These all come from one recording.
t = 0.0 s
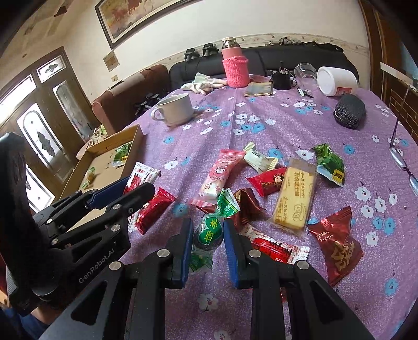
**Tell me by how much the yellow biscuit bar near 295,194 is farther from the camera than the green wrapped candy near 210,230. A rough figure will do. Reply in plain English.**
Compared with the green wrapped candy near 210,230, the yellow biscuit bar near 295,194 is farther from the lens by 42 mm.

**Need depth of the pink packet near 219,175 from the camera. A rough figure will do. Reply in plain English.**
The pink packet near 219,175 is at a depth of 198 mm.

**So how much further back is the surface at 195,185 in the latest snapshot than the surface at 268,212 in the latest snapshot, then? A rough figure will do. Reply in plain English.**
The depth gap between the surface at 268,212 in the latest snapshot and the farther surface at 195,185 in the latest snapshot is 61 mm.

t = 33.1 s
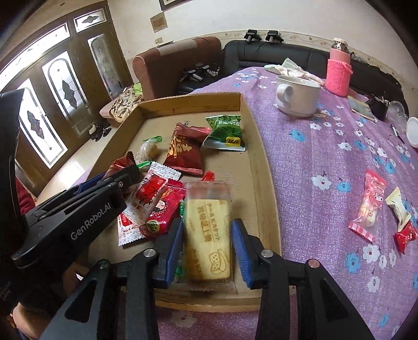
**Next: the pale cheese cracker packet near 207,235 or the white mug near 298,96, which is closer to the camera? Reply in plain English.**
Out of the pale cheese cracker packet near 207,235 and the white mug near 298,96, closest to the camera is the pale cheese cracker packet.

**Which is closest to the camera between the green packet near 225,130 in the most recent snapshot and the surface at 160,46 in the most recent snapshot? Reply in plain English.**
Of the green packet near 225,130 in the most recent snapshot and the surface at 160,46 in the most recent snapshot, the camera is closer to the green packet near 225,130 in the most recent snapshot.

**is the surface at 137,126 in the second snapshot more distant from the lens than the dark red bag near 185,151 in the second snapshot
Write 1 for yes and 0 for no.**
1

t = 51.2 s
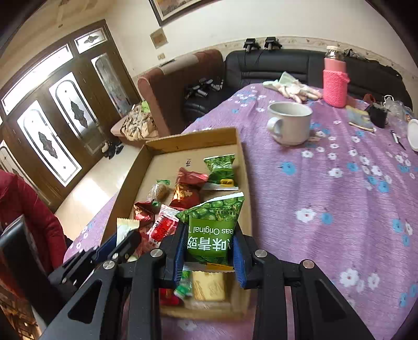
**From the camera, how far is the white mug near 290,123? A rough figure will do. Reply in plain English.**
Measured from the camera, the white mug near 290,123 is 228 mm away.

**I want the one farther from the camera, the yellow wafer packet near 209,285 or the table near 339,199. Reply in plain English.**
Checking the yellow wafer packet near 209,285 against the table near 339,199, the farther from the camera turns out to be the table.

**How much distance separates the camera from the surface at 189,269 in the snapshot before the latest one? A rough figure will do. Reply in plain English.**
Seen from the camera, the surface at 189,269 in the snapshot before the latest one lies at a depth of 103 mm.

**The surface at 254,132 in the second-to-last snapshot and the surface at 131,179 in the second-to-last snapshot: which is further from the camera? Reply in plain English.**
In terms of distance to the camera, between the surface at 254,132 in the second-to-last snapshot and the surface at 131,179 in the second-to-last snapshot the larger belongs to the surface at 254,132 in the second-to-last snapshot.

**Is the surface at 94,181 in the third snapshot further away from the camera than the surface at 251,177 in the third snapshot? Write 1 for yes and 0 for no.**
1

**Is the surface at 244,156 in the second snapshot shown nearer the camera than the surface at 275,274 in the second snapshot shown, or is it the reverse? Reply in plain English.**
Of the surface at 275,274 in the second snapshot shown and the surface at 244,156 in the second snapshot shown, the one nearer the lens is the surface at 275,274 in the second snapshot shown.

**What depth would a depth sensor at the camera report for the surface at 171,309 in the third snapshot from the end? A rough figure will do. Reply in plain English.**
From the lens, the surface at 171,309 in the third snapshot from the end is about 119 mm away.

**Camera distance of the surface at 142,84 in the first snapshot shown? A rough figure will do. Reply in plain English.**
The z-distance from the camera to the surface at 142,84 in the first snapshot shown is 1318 mm.

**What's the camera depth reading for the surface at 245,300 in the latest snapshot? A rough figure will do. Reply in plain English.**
The distance from the camera to the surface at 245,300 in the latest snapshot comes out to 112 mm.

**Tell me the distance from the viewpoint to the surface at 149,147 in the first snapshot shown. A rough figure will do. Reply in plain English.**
Relative to the camera, the surface at 149,147 in the first snapshot shown sits at a depth of 349 mm.

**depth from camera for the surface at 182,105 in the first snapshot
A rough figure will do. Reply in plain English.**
Judging by eye, the surface at 182,105 in the first snapshot is 339 mm from the camera.

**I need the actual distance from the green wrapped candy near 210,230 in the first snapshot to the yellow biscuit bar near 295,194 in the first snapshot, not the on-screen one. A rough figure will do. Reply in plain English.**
The direct distance between the green wrapped candy near 210,230 in the first snapshot and the yellow biscuit bar near 295,194 in the first snapshot works out to 103 mm.

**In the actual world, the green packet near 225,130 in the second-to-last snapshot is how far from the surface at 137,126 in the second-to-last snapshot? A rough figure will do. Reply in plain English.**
From the green packet near 225,130 in the second-to-last snapshot to the surface at 137,126 in the second-to-last snapshot it is 182 mm.

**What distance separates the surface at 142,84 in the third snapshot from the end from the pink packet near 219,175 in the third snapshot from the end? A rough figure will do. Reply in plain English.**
The straight-line distance between the surface at 142,84 in the third snapshot from the end and the pink packet near 219,175 in the third snapshot from the end is 1616 mm.

